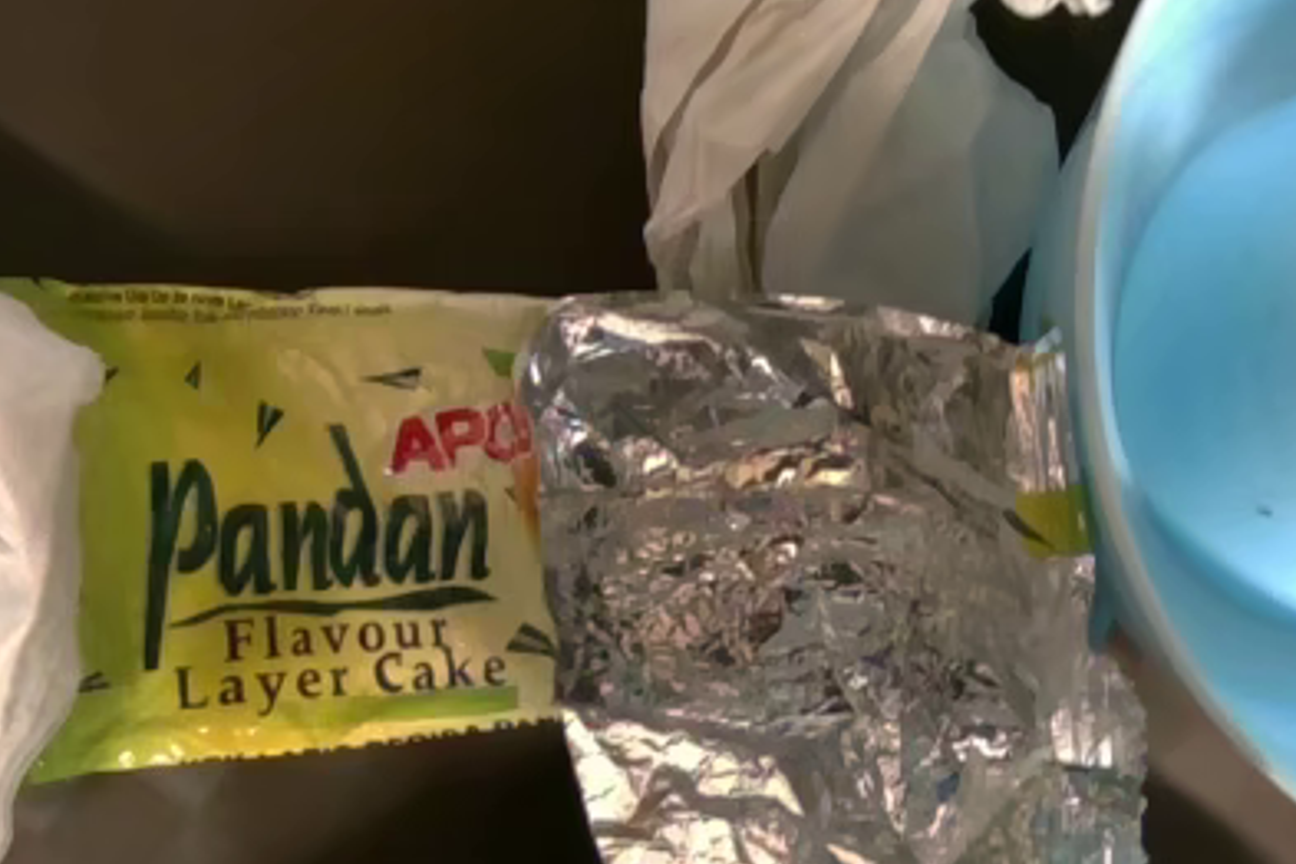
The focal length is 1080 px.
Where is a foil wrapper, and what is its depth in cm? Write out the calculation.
Pixel: (852, 713)
Opposite edges: (574, 747), (1124, 677)
Span in pixels = √((1124 − 574)² + (747 − 677)²) = 554 px
True span ≈ 5.6 cm
Distance from the camera = focal length × true span / span in pixels = 1080 × 5.6 / 554 = 10.9 cm
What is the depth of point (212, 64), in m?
0.12
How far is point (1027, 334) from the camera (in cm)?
13.1
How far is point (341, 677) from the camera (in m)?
0.12
